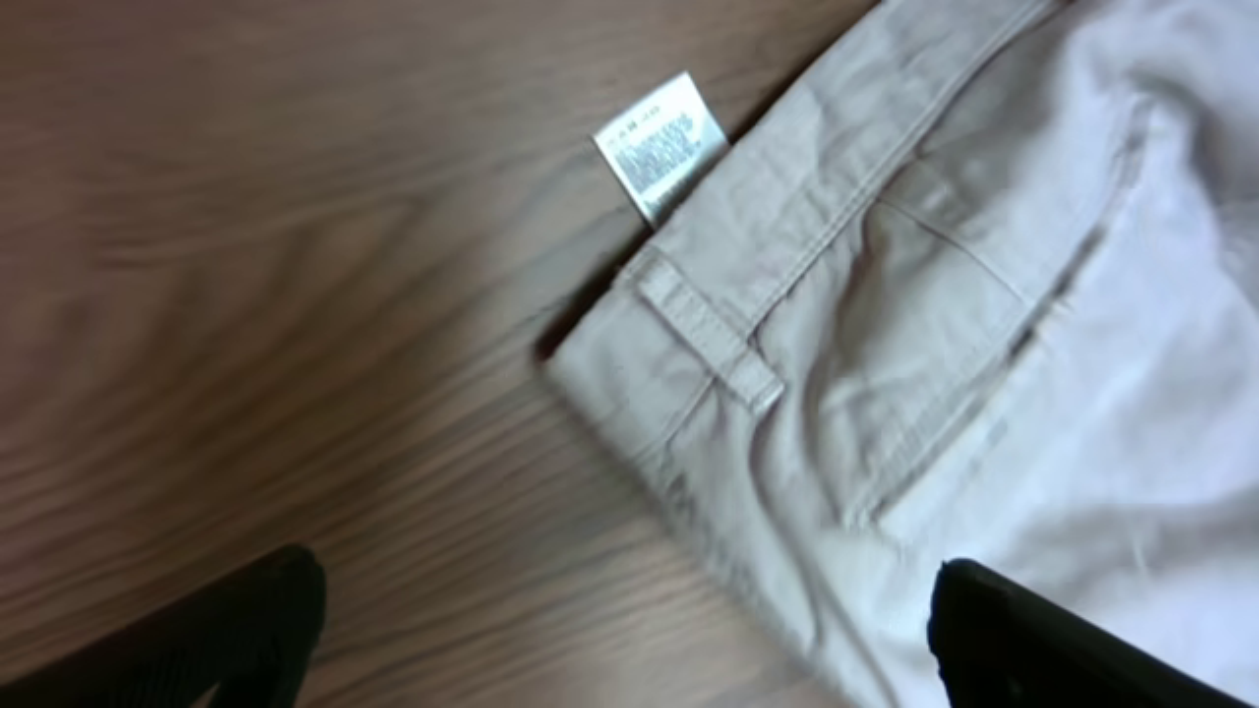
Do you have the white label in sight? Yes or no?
Yes
